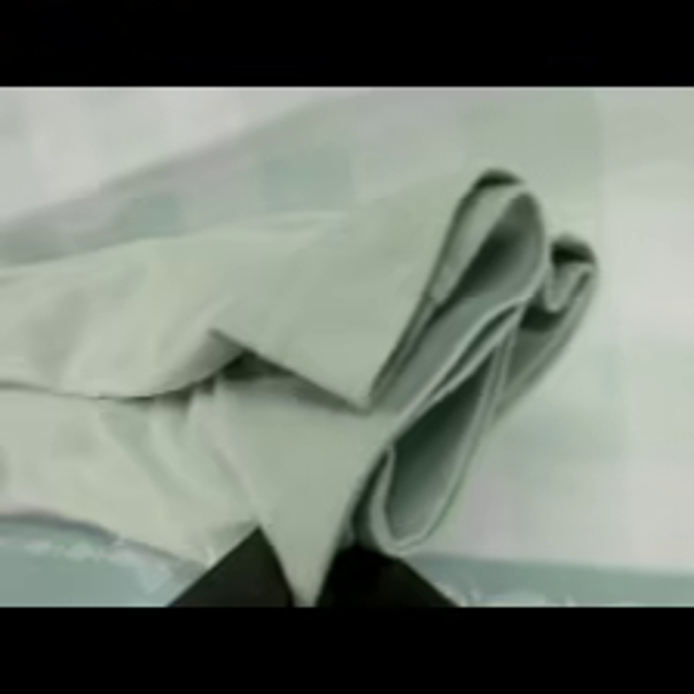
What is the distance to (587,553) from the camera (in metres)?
0.25

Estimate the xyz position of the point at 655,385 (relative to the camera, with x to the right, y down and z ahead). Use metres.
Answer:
(0.108, 0.000, 0.217)

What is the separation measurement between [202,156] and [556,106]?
0.422 ft

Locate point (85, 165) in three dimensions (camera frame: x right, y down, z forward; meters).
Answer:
(-0.091, -0.093, 0.301)

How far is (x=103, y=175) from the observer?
0.978ft

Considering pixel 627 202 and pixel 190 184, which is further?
pixel 190 184

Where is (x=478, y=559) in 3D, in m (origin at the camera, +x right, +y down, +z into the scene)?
(0.068, 0.066, 0.272)

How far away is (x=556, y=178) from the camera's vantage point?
0.684ft

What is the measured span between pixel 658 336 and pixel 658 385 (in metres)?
0.02

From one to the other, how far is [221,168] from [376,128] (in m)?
0.07

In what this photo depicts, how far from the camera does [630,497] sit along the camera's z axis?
235 mm

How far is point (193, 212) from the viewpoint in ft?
0.92

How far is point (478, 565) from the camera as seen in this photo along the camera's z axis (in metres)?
0.27

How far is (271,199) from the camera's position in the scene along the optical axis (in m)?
0.26

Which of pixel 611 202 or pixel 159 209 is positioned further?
pixel 159 209

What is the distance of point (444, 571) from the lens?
280 millimetres

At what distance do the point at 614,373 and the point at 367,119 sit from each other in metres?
0.11

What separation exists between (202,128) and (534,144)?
0.12 meters

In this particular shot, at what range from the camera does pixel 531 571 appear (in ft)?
0.86

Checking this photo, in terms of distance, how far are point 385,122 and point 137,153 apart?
0.11 meters
